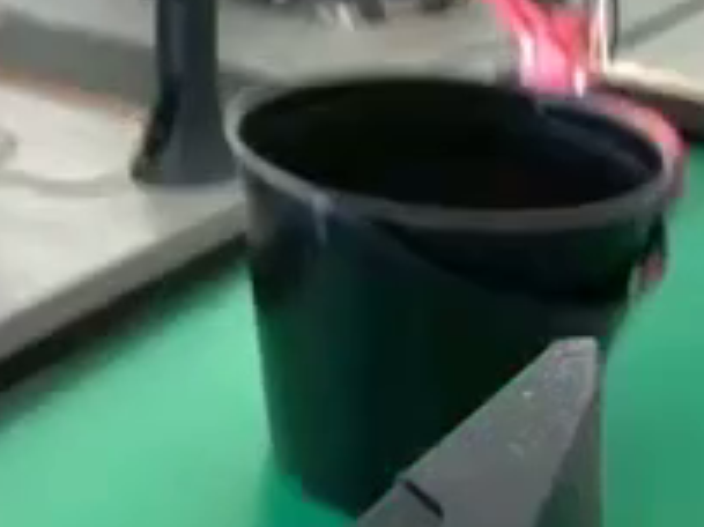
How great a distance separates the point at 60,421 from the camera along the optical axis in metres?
0.426

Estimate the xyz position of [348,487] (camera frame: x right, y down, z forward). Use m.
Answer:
(0.001, 0.071, 0.372)

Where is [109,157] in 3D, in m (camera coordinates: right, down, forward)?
(-0.585, -0.271, 3.029)

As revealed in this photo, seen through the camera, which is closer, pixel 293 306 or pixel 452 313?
pixel 452 313

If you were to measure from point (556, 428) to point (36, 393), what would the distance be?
381 millimetres

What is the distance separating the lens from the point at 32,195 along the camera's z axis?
2801 millimetres

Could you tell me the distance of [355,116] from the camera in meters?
0.430

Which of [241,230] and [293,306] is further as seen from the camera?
[241,230]

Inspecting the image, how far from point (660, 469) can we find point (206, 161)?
8.397ft

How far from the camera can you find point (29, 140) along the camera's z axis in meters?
3.104

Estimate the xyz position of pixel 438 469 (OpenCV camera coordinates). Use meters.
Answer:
(0.006, 0.014, 0.079)

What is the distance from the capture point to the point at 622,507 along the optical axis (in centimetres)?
38.0

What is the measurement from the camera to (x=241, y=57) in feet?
12.668

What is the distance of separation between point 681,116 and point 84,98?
2.877m

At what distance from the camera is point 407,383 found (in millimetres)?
339

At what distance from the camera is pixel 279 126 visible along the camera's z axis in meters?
0.406

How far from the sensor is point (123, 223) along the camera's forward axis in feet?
8.789

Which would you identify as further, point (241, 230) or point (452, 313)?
point (241, 230)

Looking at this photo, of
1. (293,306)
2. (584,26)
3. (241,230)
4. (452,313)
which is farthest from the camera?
(584,26)

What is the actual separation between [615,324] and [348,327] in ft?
0.265

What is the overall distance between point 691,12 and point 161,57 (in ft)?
7.684

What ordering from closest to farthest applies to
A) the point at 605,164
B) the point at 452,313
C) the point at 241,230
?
the point at 452,313
the point at 605,164
the point at 241,230

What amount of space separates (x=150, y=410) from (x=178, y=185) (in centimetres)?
247.3
